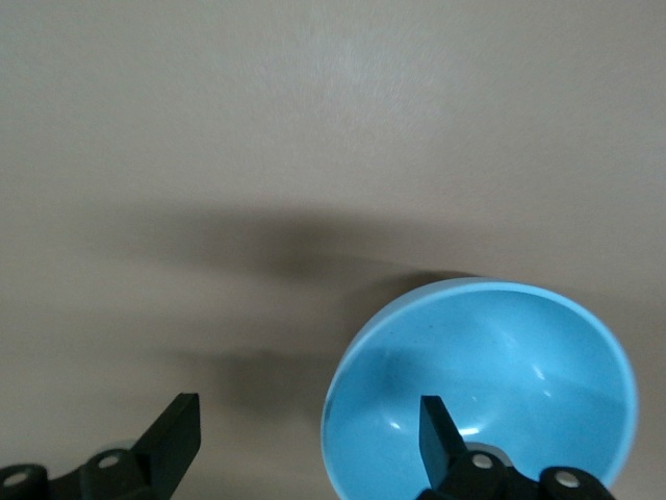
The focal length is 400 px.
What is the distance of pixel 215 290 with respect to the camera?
0.21 meters

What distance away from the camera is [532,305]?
0.609 ft

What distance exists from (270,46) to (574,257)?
185 mm

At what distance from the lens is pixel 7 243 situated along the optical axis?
204 mm

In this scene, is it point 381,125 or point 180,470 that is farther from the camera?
point 381,125

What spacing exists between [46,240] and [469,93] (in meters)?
0.22

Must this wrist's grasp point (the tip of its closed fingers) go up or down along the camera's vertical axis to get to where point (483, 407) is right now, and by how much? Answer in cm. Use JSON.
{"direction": "down", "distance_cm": 2.1}

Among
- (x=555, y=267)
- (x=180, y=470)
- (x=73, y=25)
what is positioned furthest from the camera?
(x=555, y=267)

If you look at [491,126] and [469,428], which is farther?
[469,428]

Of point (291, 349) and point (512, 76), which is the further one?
point (291, 349)

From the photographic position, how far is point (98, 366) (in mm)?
221

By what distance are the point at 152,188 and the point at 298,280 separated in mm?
86

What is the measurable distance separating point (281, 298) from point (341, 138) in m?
0.09

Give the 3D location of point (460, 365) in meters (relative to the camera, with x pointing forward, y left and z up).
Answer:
(0.215, -0.066, -0.059)

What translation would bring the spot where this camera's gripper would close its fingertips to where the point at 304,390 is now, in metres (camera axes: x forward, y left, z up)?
(0.062, 0.008, -0.014)

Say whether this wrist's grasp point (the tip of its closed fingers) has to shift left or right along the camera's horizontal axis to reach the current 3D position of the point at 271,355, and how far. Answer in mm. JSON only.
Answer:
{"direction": "left", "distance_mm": 25}

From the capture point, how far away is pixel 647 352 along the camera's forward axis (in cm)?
22.4

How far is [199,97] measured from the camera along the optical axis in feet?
0.62

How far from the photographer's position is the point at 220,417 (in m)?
0.23

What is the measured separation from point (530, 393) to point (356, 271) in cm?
11.0

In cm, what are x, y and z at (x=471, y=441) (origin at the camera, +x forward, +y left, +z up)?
(21.6, -7.3, -10.1)

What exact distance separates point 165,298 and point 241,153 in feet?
0.28

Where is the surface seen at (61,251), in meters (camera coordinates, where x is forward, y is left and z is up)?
(0.205, 0.141, 0.002)

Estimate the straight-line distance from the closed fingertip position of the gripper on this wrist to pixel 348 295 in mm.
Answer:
66

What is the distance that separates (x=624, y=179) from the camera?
201 millimetres

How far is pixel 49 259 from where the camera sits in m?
0.21

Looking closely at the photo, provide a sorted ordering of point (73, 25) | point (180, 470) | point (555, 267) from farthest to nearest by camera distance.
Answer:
point (555, 267) > point (73, 25) > point (180, 470)
